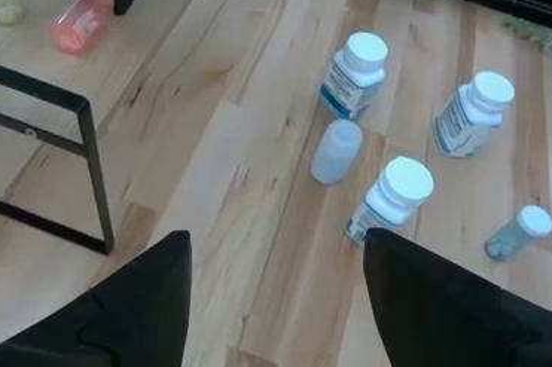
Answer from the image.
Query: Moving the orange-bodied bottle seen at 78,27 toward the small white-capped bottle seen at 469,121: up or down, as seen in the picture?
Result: down
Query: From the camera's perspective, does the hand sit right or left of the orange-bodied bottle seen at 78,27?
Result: right
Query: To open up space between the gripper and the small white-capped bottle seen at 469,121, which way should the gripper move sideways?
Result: left
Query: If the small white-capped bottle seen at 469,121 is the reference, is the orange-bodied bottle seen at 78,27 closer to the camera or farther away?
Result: closer
